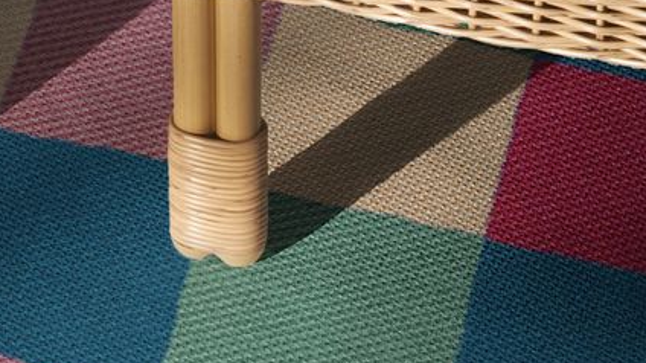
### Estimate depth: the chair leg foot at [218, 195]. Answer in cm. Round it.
The estimated depth of the chair leg foot at [218, 195] from the camera is 130 centimeters.

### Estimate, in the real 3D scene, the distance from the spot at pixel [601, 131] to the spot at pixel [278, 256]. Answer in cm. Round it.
In the real scene, the spot at pixel [601, 131] and the spot at pixel [278, 256] are separated by 16 centimeters, point to point.

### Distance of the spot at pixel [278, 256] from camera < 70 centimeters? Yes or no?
No

